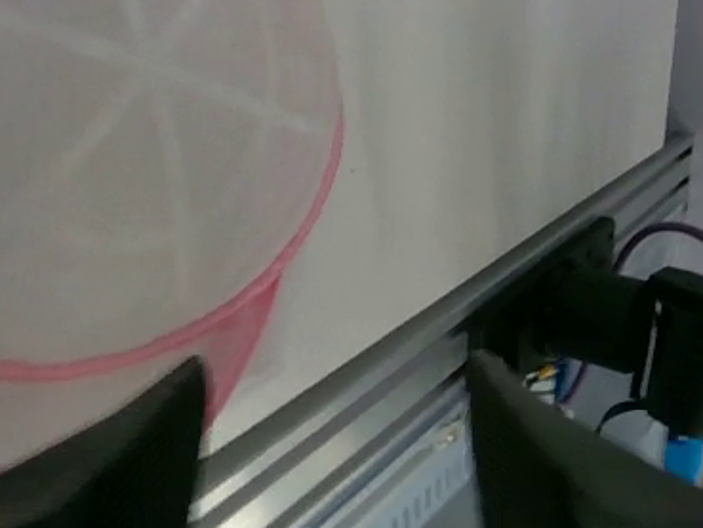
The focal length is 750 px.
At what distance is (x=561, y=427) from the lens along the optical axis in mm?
108

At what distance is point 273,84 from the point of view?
285 millimetres

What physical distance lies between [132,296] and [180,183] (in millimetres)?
42

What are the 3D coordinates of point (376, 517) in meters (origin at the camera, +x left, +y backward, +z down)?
(-0.013, -0.409, 0.140)

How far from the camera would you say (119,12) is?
22.8cm

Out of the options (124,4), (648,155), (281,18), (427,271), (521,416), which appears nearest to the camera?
(521,416)

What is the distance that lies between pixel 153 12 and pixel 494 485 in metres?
0.19

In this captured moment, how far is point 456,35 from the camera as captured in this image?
374 millimetres

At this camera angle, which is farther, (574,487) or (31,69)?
(31,69)

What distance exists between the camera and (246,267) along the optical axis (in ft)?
0.97

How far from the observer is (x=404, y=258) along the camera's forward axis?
0.38 metres

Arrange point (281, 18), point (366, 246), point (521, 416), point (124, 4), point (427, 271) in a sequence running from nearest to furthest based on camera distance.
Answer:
point (521, 416)
point (124, 4)
point (281, 18)
point (366, 246)
point (427, 271)

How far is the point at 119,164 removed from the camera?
9.44 inches

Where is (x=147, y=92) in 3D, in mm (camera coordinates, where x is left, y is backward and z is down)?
(66, -242, -56)

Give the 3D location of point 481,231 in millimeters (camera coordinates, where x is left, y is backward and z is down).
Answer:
(-75, -439, -19)

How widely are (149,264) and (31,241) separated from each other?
1.76 inches

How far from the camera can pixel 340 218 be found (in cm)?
33.4

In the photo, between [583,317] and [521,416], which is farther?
[583,317]

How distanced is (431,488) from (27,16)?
0.35 metres

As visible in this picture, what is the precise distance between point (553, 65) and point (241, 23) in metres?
0.26

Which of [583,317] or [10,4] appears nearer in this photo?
[10,4]

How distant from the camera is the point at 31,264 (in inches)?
8.79

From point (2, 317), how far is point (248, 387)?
115 mm
